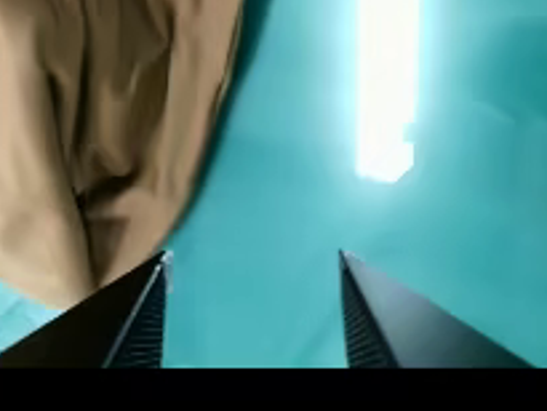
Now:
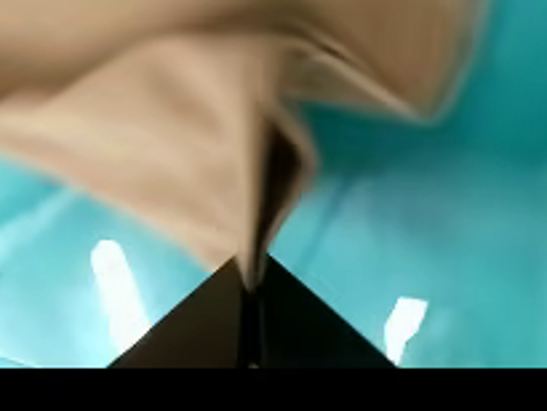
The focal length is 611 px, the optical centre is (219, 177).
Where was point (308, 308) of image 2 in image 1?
on the gripper
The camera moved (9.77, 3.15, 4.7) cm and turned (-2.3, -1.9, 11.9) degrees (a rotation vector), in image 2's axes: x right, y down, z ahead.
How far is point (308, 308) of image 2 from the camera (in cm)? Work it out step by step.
Same point in image 1: it moves with the camera, so can't triangulate
Depth by eye ≈ 12.9 cm
